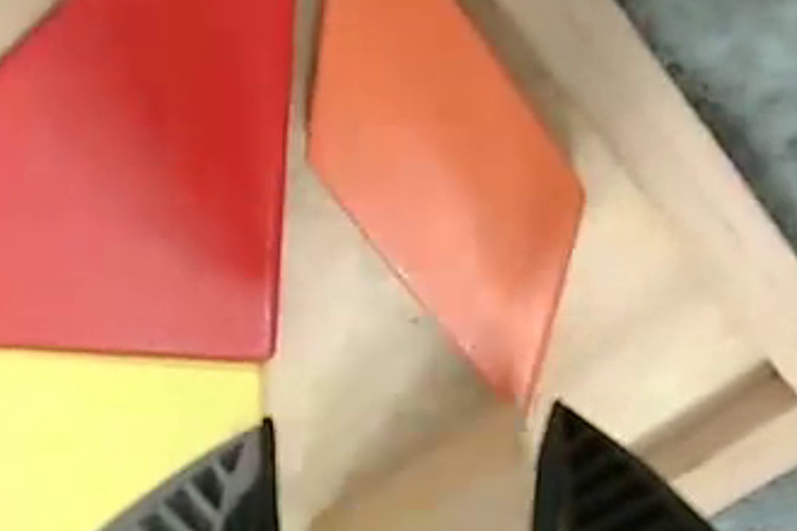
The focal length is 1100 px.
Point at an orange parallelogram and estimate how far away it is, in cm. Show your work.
Pixel: (435, 148)
Edge pixels: (338, 199), (511, 80)
Span in pixels = √((511 − 338)² + (199 − 80)²) = 210 px
Physical span ≈ 2.4 cm
Depth = focal length × physical span ÷ span in pixels = 1100 × 2.4 ÷ 210 = 12.6 cm
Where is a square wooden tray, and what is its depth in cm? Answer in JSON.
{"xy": [689, 232], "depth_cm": 13.0}
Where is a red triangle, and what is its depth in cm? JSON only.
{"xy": [88, 199], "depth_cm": 12.4}
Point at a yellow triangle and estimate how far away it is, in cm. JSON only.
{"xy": [15, 426], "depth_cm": 14.5}
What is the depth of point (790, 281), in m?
0.133
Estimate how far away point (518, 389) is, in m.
0.143
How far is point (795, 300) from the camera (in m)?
0.135
